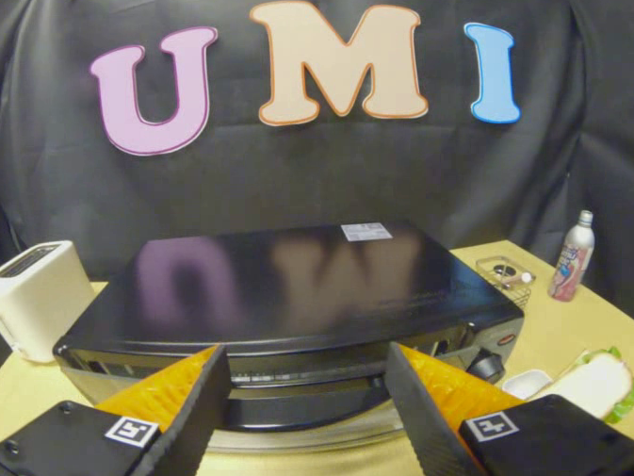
Distance of the spot at pixel (494, 34) from the lens? Answer in cm.
51.6 centimeters
How long would a straight line from the spot at pixel (93, 324) to the spot at pixel (494, 34) be? Answer in cm.
97.2 centimeters
What distance is the spot at pixel (133, 398) from the camera at? Answer in cm.
8.3 centimeters
between the spot at pixel (404, 386) and the spot at pixel (226, 116) which is further from camera
the spot at pixel (226, 116)
How far off is the spot at pixel (93, 324) from whoever took this picture? Answer in cm.
16.8 centimeters
I'm trying to figure out if the spot at pixel (381, 31) or the spot at pixel (178, 429) is closer to the camera. Which?
the spot at pixel (178, 429)
